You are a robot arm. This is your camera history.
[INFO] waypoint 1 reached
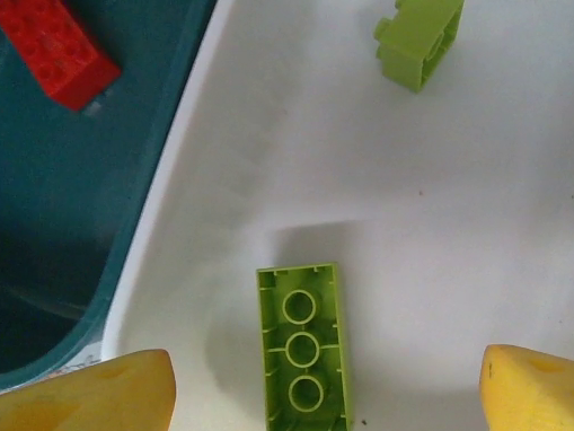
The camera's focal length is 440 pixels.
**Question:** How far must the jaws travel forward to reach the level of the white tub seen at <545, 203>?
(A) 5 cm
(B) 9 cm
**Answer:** B

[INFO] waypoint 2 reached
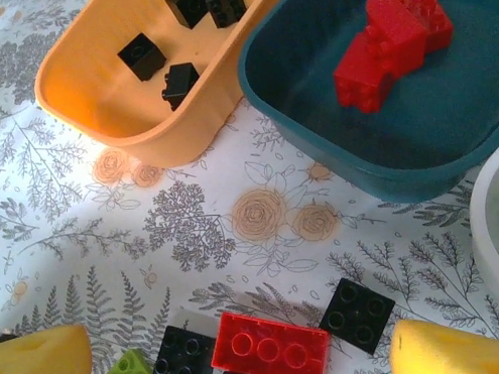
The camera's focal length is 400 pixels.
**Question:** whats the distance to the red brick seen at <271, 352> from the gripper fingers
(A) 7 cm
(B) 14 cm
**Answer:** B

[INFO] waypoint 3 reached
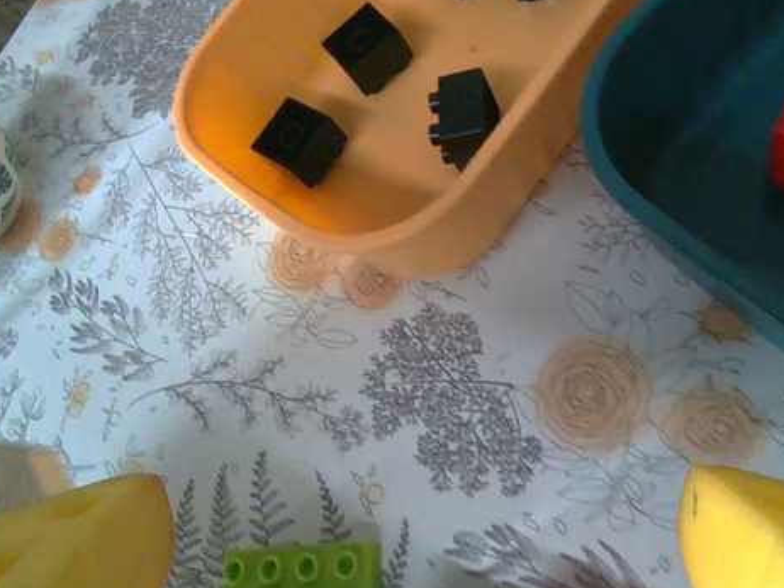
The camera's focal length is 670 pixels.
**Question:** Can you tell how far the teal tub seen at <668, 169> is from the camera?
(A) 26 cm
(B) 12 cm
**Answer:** A

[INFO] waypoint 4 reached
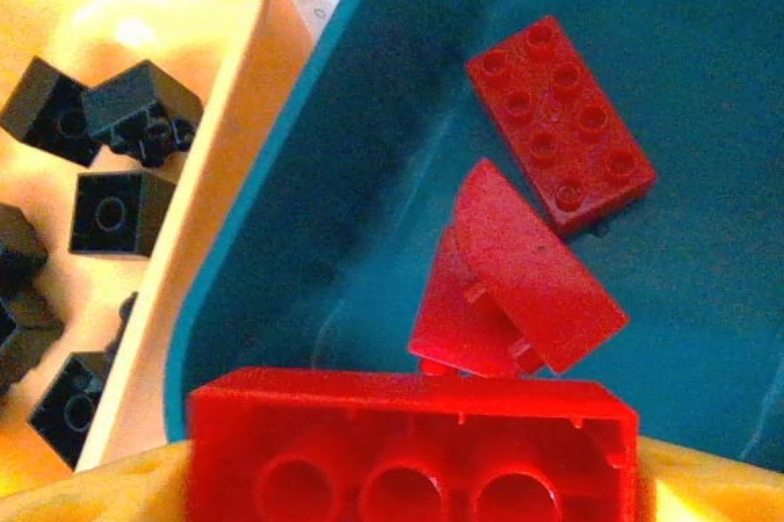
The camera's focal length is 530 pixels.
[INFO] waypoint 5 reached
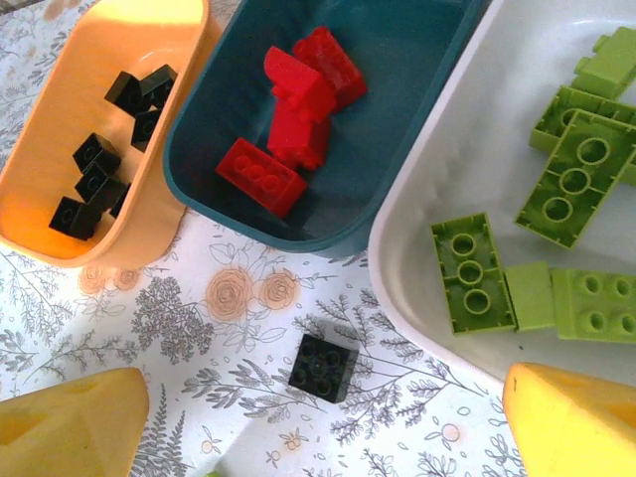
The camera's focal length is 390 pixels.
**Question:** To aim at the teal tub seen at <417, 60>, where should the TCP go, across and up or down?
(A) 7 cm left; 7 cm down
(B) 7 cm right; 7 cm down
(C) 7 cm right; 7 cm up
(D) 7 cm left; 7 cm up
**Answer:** C

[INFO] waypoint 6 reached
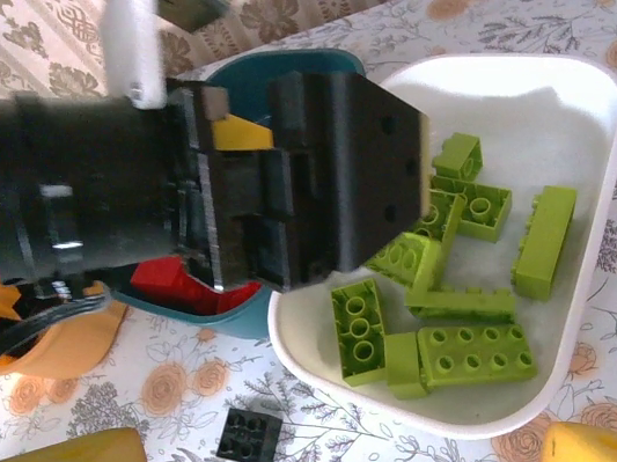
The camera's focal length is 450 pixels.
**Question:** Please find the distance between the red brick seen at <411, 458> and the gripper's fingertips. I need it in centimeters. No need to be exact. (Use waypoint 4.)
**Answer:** 3 cm.

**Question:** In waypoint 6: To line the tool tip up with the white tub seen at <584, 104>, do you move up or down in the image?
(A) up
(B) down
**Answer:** A

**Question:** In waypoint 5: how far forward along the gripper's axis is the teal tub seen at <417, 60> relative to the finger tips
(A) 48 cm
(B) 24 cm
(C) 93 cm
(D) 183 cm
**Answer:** B

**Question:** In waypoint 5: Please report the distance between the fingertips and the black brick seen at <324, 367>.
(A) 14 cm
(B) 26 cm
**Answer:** A

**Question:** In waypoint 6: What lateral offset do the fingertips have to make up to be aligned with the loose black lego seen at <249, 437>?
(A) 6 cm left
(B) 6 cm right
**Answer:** A

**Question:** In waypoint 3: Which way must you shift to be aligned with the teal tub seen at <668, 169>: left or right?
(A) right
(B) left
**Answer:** A

